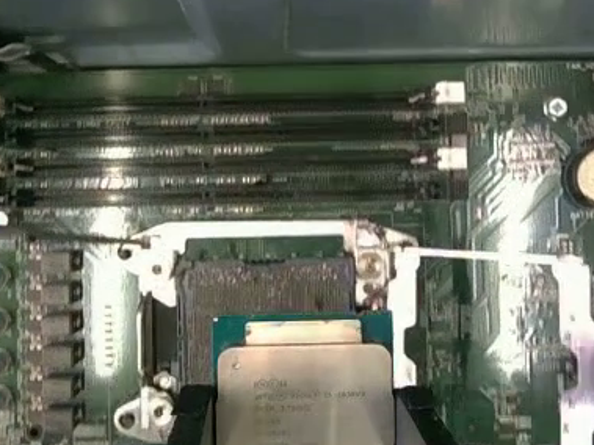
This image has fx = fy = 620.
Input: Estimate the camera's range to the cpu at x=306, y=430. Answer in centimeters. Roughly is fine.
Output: 16
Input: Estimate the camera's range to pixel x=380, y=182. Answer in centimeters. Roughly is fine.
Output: 21
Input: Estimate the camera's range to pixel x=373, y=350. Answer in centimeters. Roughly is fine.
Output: 16
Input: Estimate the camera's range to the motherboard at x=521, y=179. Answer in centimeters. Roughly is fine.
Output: 21
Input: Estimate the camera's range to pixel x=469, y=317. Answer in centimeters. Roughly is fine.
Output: 21
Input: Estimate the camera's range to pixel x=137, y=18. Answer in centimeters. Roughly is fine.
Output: 16
